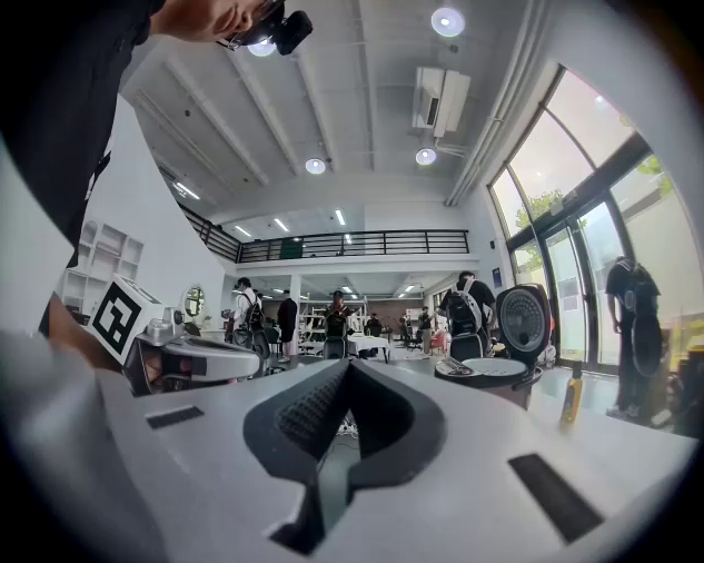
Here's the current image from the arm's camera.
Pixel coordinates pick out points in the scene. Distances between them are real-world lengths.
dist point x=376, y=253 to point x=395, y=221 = 1.2 m.
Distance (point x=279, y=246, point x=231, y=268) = 1.8 m.
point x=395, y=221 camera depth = 4.9 m.
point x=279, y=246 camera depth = 5.3 m.
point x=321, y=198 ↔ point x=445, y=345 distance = 6.8 m.
